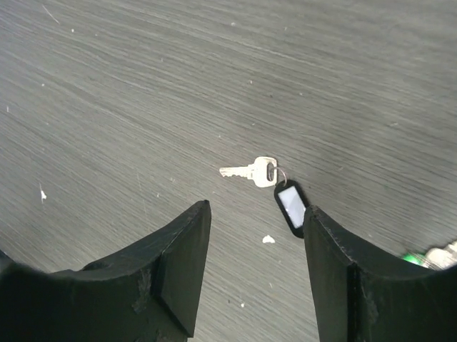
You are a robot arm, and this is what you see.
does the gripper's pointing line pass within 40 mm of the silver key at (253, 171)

No

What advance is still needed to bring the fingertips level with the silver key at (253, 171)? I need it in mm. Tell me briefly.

Still 85 mm.

